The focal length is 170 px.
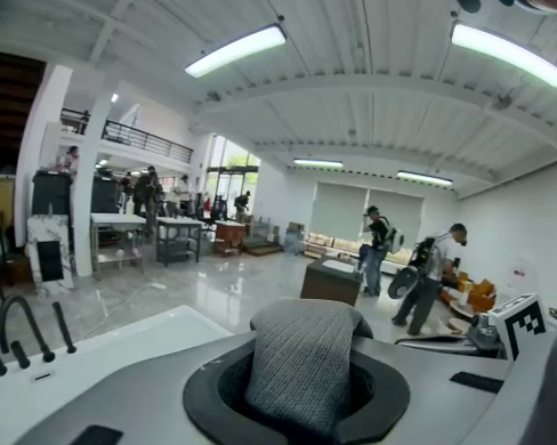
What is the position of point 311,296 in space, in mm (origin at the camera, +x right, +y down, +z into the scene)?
(271, 618, 1347)

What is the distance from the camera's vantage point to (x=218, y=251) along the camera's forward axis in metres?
3.813

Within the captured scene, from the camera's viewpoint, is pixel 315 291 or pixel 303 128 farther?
pixel 303 128

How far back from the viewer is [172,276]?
2.271 m

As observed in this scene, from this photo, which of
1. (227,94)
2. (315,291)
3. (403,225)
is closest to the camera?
(315,291)

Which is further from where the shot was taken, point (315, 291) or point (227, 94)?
point (227, 94)

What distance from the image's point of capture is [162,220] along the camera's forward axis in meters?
2.517

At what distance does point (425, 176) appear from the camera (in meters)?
2.754

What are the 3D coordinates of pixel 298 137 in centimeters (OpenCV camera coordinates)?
(41.4, -185.9, 360.2)

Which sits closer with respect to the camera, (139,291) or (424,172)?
(139,291)

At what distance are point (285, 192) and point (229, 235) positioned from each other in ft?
7.912

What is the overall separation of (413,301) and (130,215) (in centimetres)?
409.7

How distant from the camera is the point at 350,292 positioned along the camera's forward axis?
1201 mm

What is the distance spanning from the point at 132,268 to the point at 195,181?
4.294m

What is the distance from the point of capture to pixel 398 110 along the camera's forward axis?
1881 mm

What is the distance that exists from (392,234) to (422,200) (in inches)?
100.17

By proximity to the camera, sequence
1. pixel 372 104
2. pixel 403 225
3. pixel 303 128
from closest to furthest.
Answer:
pixel 372 104
pixel 303 128
pixel 403 225

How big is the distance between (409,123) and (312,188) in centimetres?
321.2

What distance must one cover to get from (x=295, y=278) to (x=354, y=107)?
301.9cm

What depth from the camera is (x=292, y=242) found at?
17.246 feet

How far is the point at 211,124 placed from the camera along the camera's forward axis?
3.131 m

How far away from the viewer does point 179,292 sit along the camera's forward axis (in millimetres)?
1895

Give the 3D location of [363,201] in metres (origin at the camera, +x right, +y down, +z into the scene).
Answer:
(2.393, -0.638, 4.582)
